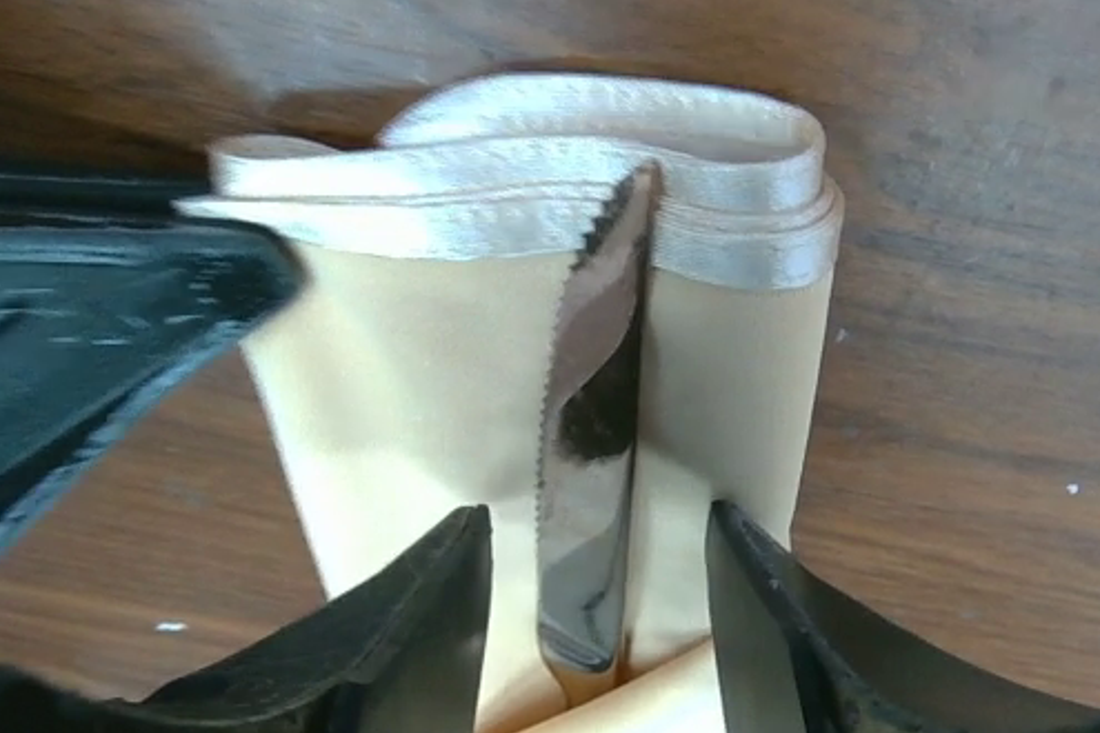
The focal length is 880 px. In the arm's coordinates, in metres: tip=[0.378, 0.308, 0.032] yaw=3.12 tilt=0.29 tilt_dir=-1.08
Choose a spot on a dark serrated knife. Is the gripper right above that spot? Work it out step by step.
Dark serrated knife: at (594, 380)
Going straight down, the gripper lands at: (598, 512)
Error right in the picture ≈ -0.001 m
Error up in the picture ≈ 0.028 m
Picture right, in the arm's axes = (cos(yaw), sin(yaw)) = (cos(3.12), sin(3.12)) = (-1.000, 0.022)
Picture up, in the arm's axes = (-sin(yaw), cos(yaw)) = (-0.022, -1.000)
Move = error right × picture right + error up × picture up = -0.001 × (-1.000, 0.022) + 0.028 × (-0.022, -1.000) = (0.000, -0.028) m
New position = tip + move = (0.378, 0.308) + (0.000, -0.028) = (0.378, 0.280) m
Distance to move = √(0.000² + (-0.028)²) = 0.028 m
Lined up (within 0.02 m)? 0.028 ≥ 0.02, so no
